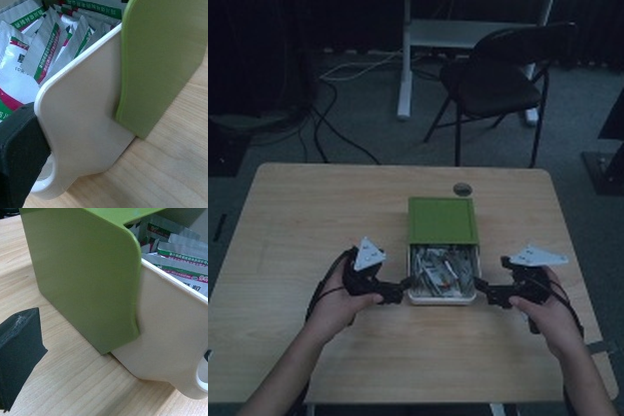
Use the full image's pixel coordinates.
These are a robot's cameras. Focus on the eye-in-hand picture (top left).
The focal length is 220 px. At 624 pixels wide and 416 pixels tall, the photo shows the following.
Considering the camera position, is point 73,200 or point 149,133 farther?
point 149,133

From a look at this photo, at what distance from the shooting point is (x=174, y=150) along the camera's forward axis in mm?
181

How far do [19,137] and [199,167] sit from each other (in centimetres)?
14.7

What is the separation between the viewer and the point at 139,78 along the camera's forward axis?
0.409 ft

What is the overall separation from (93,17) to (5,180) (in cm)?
13.8

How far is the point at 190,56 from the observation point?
187mm

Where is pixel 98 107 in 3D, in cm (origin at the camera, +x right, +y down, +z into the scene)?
(-0.2, 0.2, 9.9)

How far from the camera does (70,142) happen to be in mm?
96

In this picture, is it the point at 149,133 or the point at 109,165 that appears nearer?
the point at 109,165

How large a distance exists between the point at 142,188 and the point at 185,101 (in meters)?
0.09

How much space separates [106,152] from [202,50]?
140 mm

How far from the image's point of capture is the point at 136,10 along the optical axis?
0.09m

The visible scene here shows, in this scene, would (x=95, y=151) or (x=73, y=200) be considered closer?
(x=95, y=151)

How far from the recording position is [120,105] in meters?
0.12

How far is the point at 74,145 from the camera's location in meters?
0.10

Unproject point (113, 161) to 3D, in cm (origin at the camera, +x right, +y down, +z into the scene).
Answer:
(0.8, 4.4, 17.4)

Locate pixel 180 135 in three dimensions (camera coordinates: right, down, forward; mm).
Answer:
(66, 27, 189)

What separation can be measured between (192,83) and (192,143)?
0.07 meters

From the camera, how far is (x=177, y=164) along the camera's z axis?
17.4 cm

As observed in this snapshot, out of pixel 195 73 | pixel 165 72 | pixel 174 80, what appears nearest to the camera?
pixel 165 72

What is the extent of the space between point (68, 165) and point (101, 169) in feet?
0.21

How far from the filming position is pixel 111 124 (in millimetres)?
138

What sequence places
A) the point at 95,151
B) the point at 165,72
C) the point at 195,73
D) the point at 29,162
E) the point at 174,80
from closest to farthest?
the point at 29,162 → the point at 95,151 → the point at 165,72 → the point at 174,80 → the point at 195,73
